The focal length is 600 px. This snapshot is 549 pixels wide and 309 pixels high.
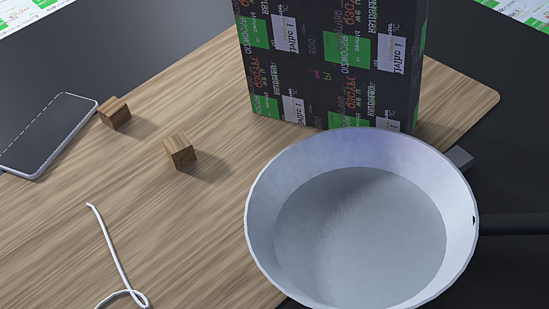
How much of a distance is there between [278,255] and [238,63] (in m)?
0.333

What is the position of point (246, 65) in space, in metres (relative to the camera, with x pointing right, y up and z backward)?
(-0.034, 0.108, -0.738)

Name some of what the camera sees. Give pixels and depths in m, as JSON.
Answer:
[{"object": "pan", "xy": [367, 221], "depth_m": 0.665}, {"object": "phone", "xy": [47, 135], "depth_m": 0.804}, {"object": "block", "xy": [179, 150], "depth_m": 0.732}]

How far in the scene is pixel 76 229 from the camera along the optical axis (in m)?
0.706

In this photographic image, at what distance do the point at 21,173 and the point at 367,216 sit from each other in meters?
0.437

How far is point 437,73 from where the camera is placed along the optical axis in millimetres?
813

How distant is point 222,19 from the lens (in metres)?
0.950

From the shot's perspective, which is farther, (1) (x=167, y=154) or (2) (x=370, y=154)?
(1) (x=167, y=154)

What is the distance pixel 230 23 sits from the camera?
94.1 cm

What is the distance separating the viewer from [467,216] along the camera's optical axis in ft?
2.030

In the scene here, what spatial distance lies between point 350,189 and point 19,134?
0.461 meters

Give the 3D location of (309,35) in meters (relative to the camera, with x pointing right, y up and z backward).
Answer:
(0.038, 0.130, -0.661)

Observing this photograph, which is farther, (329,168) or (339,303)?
(329,168)

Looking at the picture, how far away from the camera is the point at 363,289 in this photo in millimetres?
612

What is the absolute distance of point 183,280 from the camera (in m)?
0.646

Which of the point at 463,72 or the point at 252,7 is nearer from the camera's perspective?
the point at 252,7

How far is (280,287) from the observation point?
57.7cm

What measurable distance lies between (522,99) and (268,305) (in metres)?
0.420
